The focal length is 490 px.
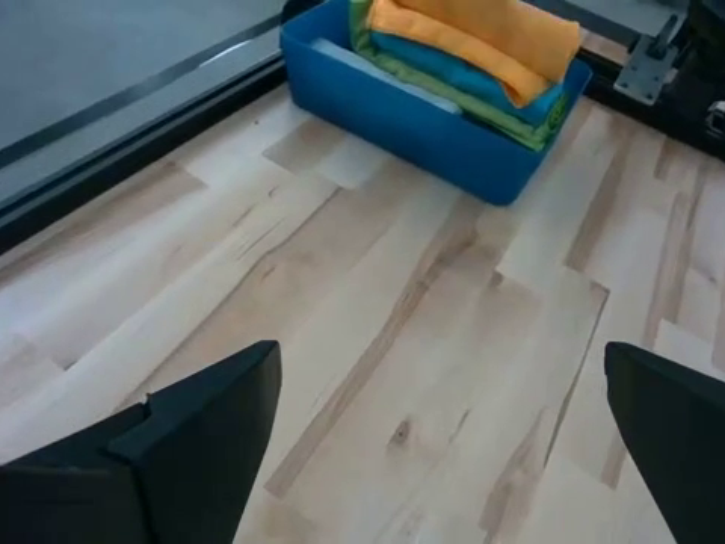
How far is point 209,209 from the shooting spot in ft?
1.244

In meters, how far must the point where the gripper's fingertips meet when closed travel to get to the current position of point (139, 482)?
0.066

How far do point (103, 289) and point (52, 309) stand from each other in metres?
0.030

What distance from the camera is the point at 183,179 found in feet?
1.298

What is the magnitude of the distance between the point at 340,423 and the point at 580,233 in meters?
0.272

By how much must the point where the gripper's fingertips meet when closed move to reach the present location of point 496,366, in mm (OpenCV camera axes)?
(73, 44, 218)

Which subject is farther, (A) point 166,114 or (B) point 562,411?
(A) point 166,114

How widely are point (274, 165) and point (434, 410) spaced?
24.2cm

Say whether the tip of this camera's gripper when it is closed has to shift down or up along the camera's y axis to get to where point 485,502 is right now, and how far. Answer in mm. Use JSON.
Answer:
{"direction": "down", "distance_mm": 111}

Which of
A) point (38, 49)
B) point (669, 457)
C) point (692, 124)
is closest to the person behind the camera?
point (669, 457)

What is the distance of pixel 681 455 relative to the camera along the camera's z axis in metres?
0.077

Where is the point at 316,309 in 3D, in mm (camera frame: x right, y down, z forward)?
(-30, 25, 336)

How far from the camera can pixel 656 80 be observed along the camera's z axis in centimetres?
56.2

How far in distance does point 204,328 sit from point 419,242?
0.171 m

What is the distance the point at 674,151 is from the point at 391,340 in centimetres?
41.9

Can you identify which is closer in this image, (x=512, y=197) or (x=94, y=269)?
(x=94, y=269)

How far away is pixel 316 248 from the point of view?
370 mm

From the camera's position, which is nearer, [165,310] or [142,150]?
[165,310]

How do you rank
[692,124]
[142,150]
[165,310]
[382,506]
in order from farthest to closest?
1. [692,124]
2. [142,150]
3. [165,310]
4. [382,506]

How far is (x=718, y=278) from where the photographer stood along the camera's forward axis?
0.406 metres

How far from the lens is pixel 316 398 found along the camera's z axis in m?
0.298

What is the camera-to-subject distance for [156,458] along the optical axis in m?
0.064

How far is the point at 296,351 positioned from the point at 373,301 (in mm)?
66

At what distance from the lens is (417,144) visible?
0.424 metres

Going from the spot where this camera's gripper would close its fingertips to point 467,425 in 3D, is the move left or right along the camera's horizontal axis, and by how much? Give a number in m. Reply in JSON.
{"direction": "right", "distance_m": 0.047}

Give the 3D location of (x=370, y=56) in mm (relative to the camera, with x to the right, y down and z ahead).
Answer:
(9, -199, 455)

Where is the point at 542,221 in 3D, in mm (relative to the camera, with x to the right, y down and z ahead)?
(160, -45, 421)
